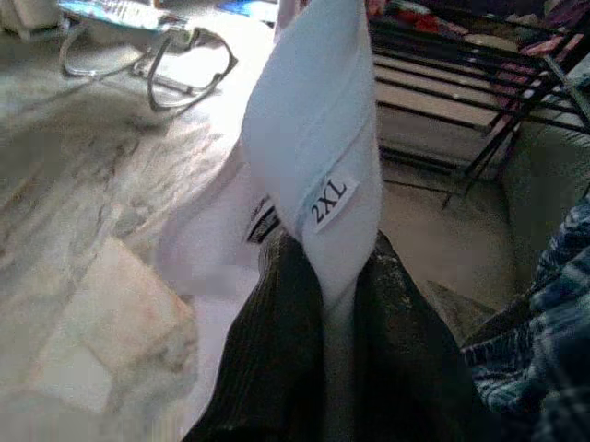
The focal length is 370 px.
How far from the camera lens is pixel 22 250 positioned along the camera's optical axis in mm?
862

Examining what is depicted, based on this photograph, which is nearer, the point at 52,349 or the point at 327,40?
the point at 327,40

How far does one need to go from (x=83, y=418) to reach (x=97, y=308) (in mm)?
221

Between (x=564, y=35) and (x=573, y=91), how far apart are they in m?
0.18

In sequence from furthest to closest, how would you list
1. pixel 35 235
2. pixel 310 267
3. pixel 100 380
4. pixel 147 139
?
pixel 147 139 → pixel 35 235 → pixel 100 380 → pixel 310 267

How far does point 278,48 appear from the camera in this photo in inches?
2.96

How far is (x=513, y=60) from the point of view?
1.05 meters

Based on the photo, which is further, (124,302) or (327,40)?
(124,302)

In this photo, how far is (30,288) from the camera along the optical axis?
2.624ft

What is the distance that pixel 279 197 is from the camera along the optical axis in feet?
0.25

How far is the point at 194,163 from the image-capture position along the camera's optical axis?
1.16 metres

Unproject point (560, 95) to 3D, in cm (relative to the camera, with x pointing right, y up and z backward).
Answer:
(57.6, 25.7, -78.9)

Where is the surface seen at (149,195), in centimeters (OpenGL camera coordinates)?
(-40.0, 5.4, -103.4)

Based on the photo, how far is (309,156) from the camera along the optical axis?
7.1 centimetres

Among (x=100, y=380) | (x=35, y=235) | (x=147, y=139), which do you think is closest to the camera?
(x=100, y=380)

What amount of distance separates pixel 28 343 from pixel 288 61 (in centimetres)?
86.6

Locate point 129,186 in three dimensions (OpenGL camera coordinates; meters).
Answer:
(-0.463, 0.081, -1.050)

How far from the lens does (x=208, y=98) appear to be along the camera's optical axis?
1.45 m

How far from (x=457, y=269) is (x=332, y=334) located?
1001mm

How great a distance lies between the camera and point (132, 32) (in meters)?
1.15

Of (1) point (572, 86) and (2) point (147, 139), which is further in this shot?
(2) point (147, 139)

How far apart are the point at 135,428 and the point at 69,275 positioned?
1.255 feet

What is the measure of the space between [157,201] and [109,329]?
1.256ft
